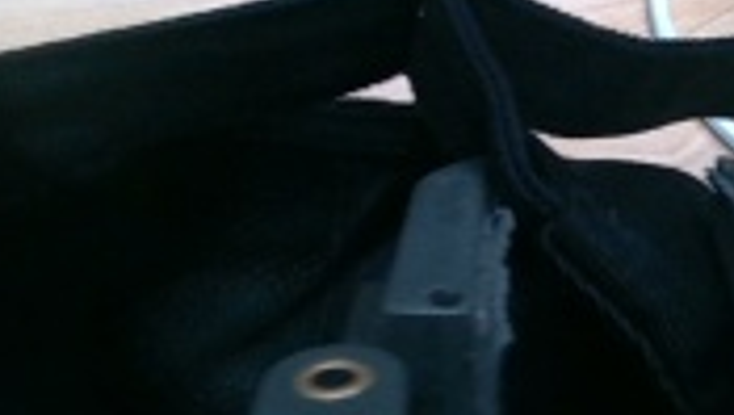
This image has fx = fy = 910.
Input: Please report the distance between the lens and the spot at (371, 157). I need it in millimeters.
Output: 126 millimeters
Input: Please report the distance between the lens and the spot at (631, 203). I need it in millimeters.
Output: 101 millimeters
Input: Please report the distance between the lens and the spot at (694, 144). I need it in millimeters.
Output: 239 millimeters
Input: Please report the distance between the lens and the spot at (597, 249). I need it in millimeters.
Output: 93 millimeters
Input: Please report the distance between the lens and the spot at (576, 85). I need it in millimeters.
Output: 116 millimeters
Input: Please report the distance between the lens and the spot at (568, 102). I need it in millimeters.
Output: 118 millimeters
